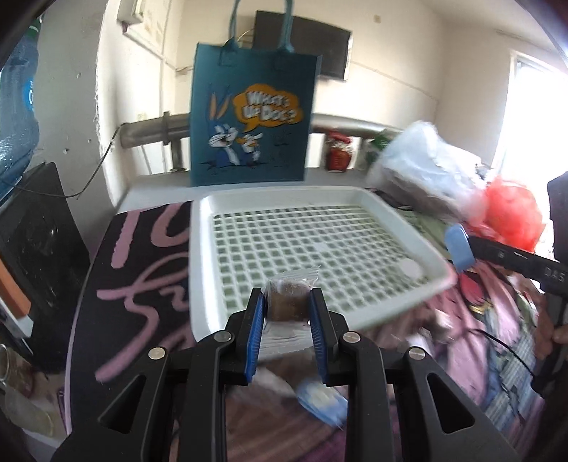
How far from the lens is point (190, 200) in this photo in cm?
37.2

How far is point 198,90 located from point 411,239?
0.445 m

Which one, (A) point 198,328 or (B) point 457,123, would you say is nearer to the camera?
(A) point 198,328

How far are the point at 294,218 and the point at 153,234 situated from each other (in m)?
0.213

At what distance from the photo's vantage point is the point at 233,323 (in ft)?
0.293

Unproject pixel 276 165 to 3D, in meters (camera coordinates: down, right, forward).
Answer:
(-0.143, -0.017, 0.467)

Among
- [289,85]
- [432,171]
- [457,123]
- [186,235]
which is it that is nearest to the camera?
[186,235]

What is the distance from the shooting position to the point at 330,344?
0.073m

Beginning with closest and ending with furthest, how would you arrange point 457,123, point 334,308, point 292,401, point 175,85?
1. point 292,401
2. point 334,308
3. point 175,85
4. point 457,123

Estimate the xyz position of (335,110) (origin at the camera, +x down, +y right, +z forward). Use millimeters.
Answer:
(-980, 419, 1571)

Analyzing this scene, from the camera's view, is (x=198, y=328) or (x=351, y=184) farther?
(x=351, y=184)

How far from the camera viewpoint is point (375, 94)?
1560 millimetres

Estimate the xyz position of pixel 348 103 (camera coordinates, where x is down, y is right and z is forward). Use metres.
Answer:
(-1.060, 0.535, 1.561)

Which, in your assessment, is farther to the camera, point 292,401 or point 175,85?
point 175,85

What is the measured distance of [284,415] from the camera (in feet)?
0.416

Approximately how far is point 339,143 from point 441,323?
0.487m

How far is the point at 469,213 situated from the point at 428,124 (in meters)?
0.216

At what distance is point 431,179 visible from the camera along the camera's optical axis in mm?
438

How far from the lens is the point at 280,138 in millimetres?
440

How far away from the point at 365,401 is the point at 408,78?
96.18 inches

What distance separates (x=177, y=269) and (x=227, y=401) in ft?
0.525

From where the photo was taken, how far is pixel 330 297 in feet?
0.712

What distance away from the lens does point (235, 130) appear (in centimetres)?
40.3
